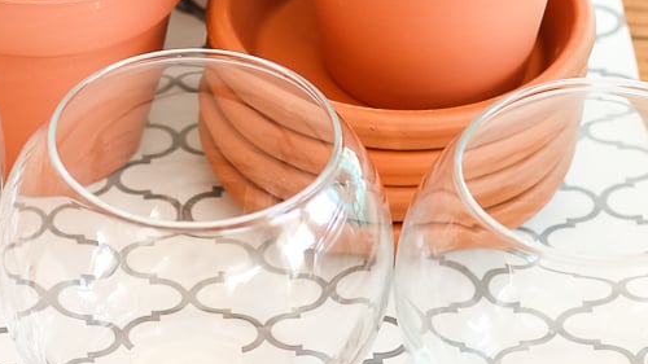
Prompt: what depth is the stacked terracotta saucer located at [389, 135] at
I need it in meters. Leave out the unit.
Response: 0.739

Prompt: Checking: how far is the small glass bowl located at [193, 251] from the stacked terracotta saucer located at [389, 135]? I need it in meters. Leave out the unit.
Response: 0.091

